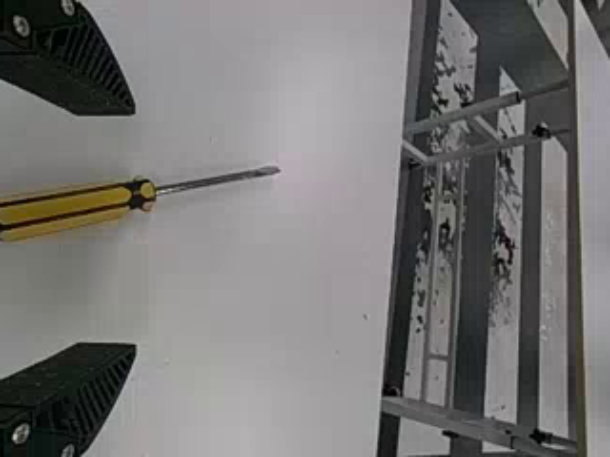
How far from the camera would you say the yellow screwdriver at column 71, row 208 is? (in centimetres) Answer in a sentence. Measured from the camera, the yellow screwdriver at column 71, row 208 is 19.9 centimetres away.
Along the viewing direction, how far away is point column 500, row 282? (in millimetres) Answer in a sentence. The estimated depth of point column 500, row 282 from the camera is 2385 millimetres.
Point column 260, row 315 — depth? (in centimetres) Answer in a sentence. Looking through the camera, point column 260, row 315 is about 29.7 centimetres away.
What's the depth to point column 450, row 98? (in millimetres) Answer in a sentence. The z-distance from the camera to point column 450, row 98 is 2182 millimetres.
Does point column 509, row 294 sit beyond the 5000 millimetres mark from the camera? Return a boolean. False
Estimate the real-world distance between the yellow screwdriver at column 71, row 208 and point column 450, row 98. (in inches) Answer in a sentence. The distance of the yellow screwdriver at column 71, row 208 from point column 450, row 98 is about 89.3 inches.
